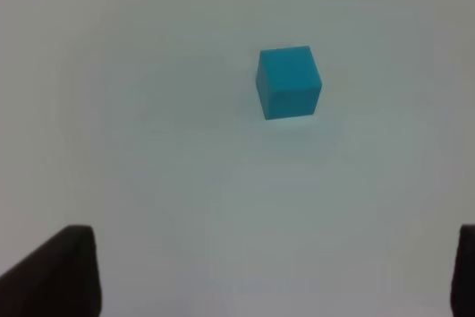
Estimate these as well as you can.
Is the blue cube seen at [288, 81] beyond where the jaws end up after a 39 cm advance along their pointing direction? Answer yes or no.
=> No.
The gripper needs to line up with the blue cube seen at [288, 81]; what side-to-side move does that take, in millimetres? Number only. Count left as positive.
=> -13
